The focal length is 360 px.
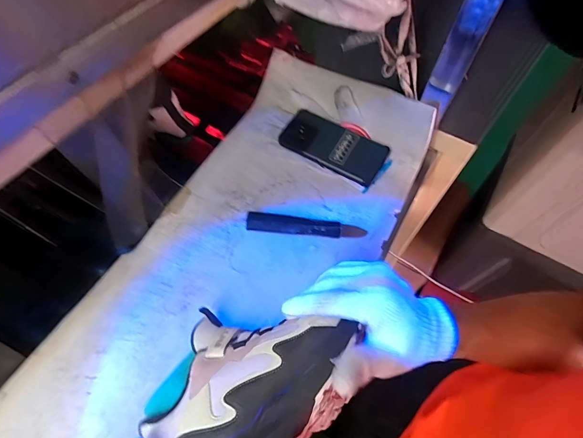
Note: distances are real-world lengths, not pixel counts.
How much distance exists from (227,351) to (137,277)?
171 mm

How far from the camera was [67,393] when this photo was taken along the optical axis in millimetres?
391

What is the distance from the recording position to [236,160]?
55.3 cm

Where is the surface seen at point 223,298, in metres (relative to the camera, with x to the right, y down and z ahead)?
(-0.086, 0.100, 0.451)

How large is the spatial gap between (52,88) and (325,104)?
403 millimetres

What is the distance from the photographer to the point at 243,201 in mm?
525

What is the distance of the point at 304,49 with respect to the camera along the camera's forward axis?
0.590m

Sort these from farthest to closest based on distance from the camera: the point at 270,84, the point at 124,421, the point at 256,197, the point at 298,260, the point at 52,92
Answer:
the point at 270,84
the point at 256,197
the point at 298,260
the point at 124,421
the point at 52,92

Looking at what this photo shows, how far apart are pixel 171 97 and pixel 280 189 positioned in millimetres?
221

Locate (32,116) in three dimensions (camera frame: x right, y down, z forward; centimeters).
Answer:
(-20.8, -8.2, 29.5)

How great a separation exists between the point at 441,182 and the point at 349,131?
226mm

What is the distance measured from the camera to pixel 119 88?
0.350 meters

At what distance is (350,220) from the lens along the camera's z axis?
0.515 m

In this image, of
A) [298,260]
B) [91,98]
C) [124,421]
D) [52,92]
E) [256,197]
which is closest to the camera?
[52,92]

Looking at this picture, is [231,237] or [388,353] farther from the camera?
[231,237]

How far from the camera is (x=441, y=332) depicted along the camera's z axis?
0.348 metres

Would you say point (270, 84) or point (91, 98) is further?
point (270, 84)

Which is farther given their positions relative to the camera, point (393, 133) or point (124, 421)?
point (393, 133)

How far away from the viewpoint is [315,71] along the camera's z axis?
60.4 cm

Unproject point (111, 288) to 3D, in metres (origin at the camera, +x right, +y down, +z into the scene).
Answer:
(-0.222, 0.086, 0.448)

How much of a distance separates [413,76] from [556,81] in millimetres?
446

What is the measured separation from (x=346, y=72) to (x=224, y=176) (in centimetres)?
26.6

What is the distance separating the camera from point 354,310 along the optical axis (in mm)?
324
